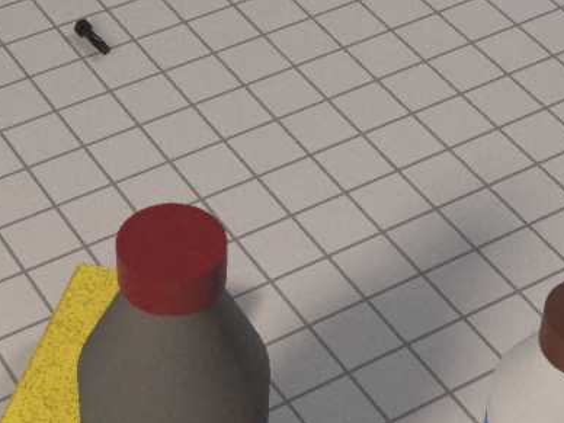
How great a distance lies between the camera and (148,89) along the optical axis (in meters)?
0.735

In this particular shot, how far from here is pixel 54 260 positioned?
0.655 meters

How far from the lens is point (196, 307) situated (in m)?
0.427

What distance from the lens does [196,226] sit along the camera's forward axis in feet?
1.421

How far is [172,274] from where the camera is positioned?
0.420 metres

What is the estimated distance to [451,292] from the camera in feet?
2.133

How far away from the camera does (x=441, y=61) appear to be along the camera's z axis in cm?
75.7

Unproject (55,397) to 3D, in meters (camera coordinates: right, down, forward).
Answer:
(-0.080, 0.066, 0.566)

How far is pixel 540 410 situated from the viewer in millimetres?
485

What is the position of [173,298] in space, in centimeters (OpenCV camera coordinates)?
(-2.9, 2.3, 42.2)

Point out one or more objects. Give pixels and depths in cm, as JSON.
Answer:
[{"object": "bolt", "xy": [92, 37], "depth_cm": 75.2}]
